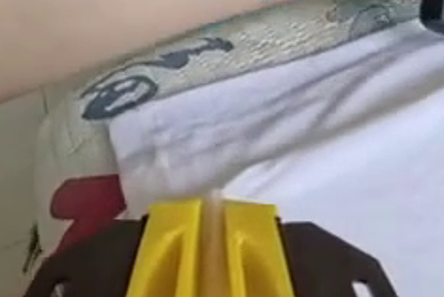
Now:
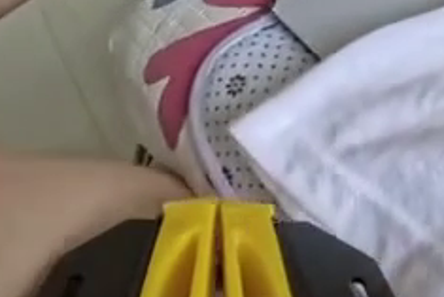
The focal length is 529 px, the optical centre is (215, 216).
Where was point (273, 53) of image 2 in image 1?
hidden
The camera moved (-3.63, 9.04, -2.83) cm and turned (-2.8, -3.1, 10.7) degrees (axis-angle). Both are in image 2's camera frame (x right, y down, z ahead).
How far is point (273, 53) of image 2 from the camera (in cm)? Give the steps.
Match in image 1: hidden, so can't triangulate
Depth by eye ≈ 23.6 cm
